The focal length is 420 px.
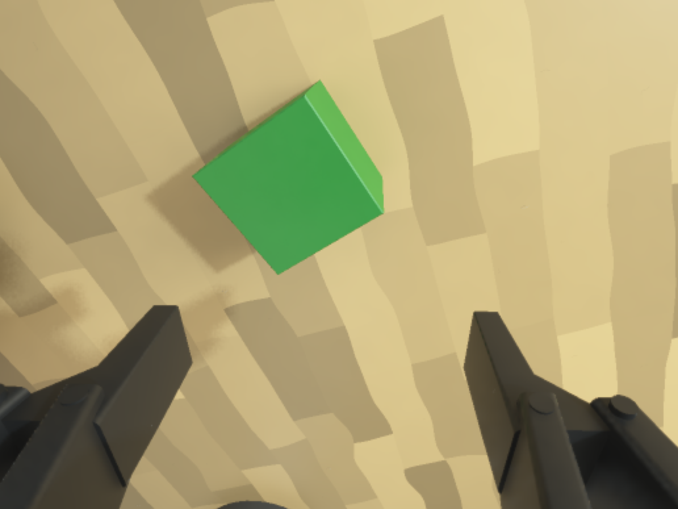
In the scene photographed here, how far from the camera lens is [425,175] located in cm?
20.1

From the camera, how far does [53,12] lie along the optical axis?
0.183 metres

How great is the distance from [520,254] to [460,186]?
0.053 m

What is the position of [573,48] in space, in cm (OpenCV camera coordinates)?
(9.9, -8.7, 17.0)

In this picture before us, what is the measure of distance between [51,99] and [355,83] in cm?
13.7

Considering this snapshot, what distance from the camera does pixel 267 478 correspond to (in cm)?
32.5

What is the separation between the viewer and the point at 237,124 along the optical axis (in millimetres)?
198

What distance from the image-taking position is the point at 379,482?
319 millimetres

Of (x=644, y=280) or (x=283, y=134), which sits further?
(x=644, y=280)

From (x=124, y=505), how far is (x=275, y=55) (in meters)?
0.372

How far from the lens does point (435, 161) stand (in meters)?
0.198

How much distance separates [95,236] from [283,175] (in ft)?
0.434

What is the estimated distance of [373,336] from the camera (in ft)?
0.823

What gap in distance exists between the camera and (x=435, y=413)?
279 mm

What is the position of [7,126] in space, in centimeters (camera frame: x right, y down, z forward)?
(-15.3, -5.9, 20.8)
